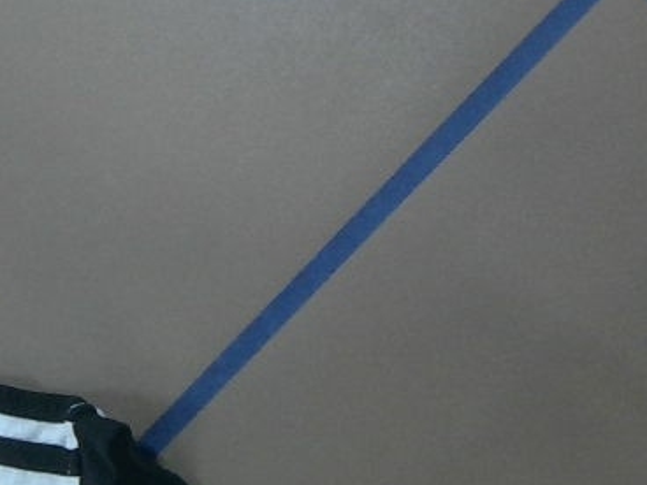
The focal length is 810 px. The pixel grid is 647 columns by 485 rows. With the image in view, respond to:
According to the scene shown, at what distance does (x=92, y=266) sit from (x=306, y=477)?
0.12m

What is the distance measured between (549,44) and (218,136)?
130 millimetres

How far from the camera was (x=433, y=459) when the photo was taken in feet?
0.95

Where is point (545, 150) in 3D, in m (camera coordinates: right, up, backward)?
(0.080, 0.033, -0.296)

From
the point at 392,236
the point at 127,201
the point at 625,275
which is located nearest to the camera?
the point at 625,275

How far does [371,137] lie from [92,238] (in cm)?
12.2

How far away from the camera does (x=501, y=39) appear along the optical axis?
12.01 inches

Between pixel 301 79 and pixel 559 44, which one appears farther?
pixel 301 79

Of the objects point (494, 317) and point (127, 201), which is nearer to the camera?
point (494, 317)

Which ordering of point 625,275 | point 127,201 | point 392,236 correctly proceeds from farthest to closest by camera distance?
point 127,201, point 392,236, point 625,275

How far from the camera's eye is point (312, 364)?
0.30m

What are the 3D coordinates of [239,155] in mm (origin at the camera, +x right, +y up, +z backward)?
(-33, 35, -322)

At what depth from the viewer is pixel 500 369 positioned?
0.29 m

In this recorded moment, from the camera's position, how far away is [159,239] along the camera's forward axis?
32.5cm

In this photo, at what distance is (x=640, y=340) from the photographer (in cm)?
27.9

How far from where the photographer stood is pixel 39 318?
0.33 m

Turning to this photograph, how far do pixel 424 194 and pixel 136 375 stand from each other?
13.3cm

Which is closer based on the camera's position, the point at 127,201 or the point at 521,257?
the point at 521,257

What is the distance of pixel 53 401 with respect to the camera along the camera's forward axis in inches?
12.76

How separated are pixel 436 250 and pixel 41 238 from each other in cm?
16.4

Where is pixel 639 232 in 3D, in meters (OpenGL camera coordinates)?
(0.109, 0.003, -0.284)

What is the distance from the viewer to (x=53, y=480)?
1.053 ft

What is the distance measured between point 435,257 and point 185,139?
11.2cm
